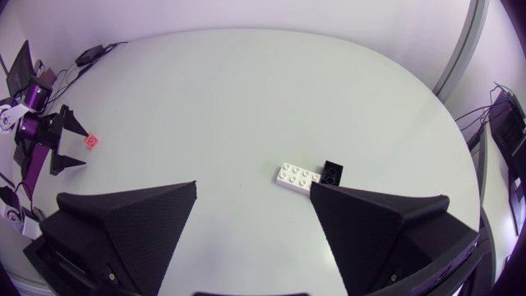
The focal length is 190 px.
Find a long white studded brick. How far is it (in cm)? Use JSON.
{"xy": [297, 176], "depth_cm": 27.3}
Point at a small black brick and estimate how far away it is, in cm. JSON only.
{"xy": [332, 172], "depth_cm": 27.2}
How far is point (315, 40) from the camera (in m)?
0.57
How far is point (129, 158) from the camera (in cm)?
32.6
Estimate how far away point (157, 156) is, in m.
0.33
